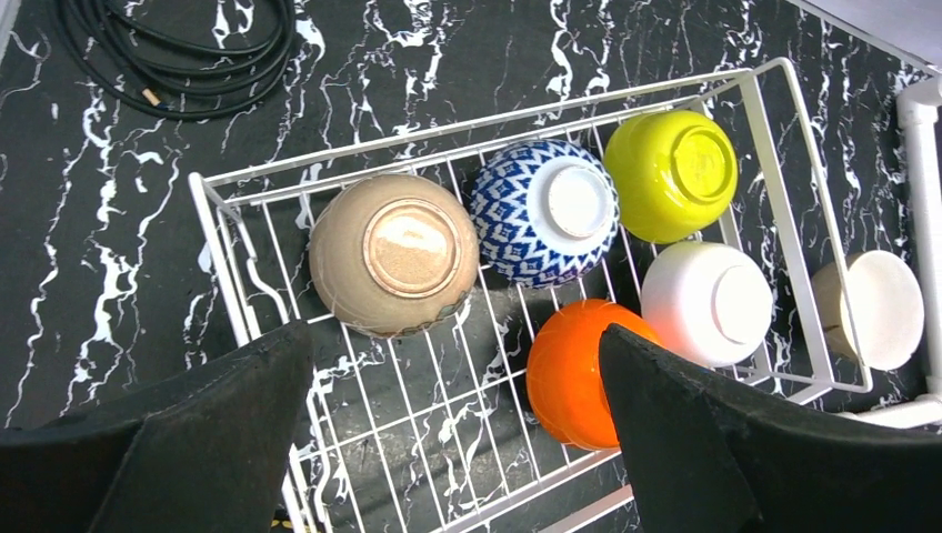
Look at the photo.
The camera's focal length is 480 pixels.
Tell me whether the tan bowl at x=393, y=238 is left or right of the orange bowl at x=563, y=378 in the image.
left
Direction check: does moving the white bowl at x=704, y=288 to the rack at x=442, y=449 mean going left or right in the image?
left
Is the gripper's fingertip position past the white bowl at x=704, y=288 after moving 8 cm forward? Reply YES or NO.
NO
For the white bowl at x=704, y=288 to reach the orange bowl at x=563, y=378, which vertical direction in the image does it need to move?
down
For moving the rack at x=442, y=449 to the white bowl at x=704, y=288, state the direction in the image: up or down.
up
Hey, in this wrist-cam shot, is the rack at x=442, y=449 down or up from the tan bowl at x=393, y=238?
down
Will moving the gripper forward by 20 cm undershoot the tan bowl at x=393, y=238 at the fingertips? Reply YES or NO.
NO
